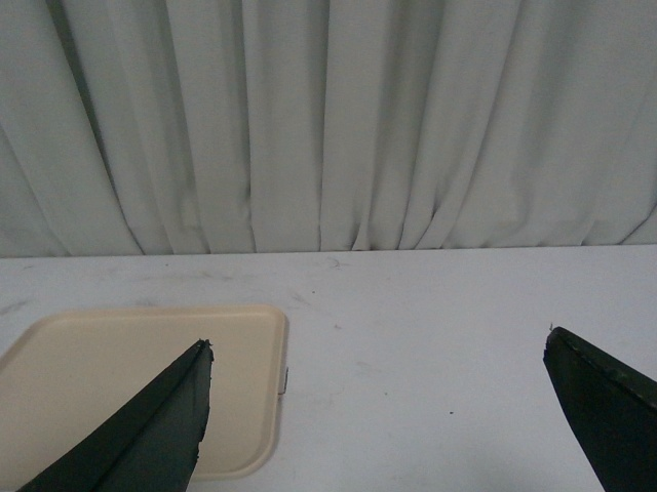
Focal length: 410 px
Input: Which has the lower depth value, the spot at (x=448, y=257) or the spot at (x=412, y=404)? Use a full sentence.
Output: Measured from the camera, the closer of the spot at (x=448, y=257) and the spot at (x=412, y=404) is the spot at (x=412, y=404).
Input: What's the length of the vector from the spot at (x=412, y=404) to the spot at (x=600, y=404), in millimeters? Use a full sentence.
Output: The 3D distance between the spot at (x=412, y=404) and the spot at (x=600, y=404) comes to 340 mm.
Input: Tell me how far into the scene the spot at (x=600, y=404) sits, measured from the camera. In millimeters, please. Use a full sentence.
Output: The spot at (x=600, y=404) lies at roughly 82 mm from the camera.
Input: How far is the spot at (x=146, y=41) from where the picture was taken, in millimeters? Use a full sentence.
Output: The photo places the spot at (x=146, y=41) at a depth of 449 mm.
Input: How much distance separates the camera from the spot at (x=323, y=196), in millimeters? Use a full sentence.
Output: The camera sees the spot at (x=323, y=196) at a depth of 567 mm.
